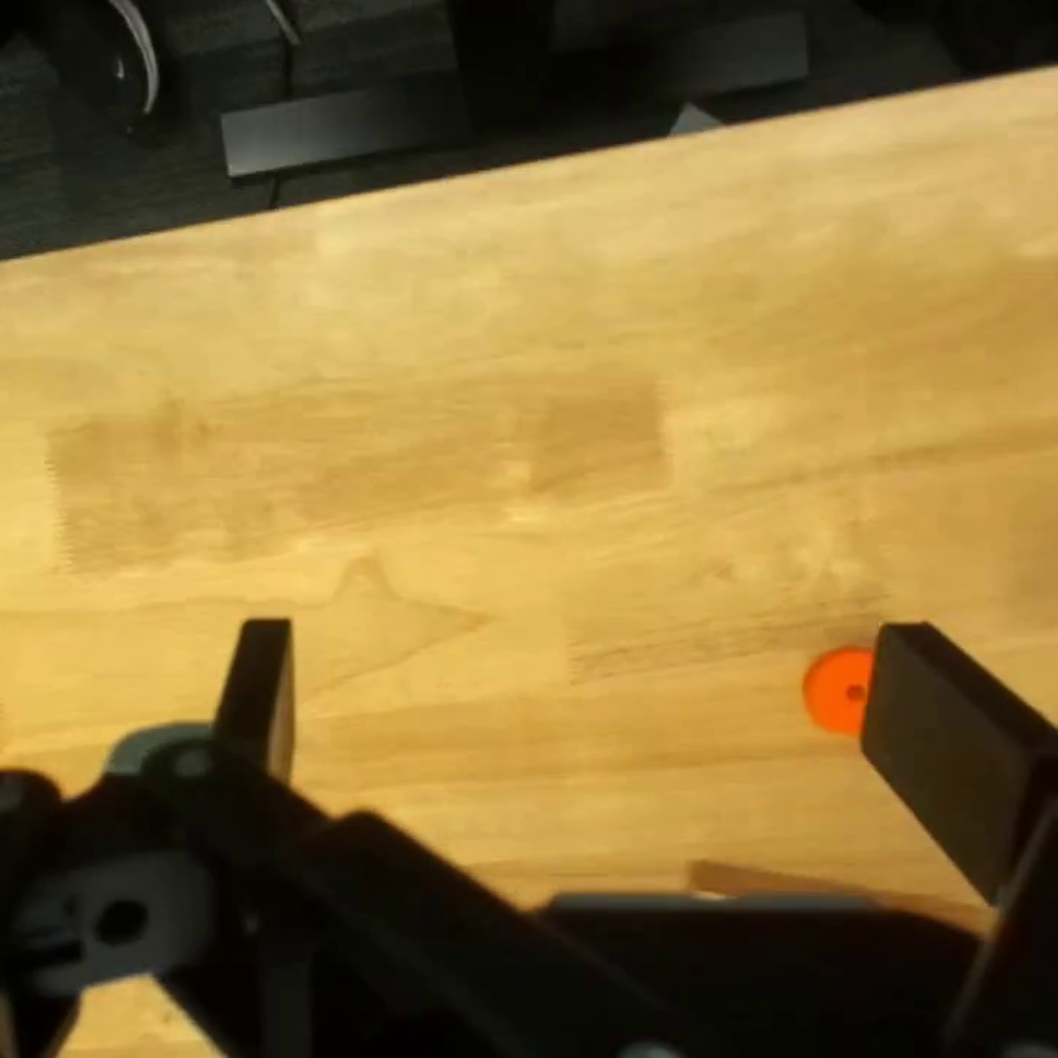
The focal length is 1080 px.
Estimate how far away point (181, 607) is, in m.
0.490
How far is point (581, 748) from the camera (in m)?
0.475
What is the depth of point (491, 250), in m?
0.449
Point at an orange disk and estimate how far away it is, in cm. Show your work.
Pixel: (839, 670)
Edges: (829, 730), (841, 648)
Size in the image = sqrt((841 - 829)**2 + (730 - 648)**2) = 83 px
Physical size ~ 3.6 cm
Depth = focal length * physical size / size in the image = 1080 * 3.6 / 83 = 46.8 cm
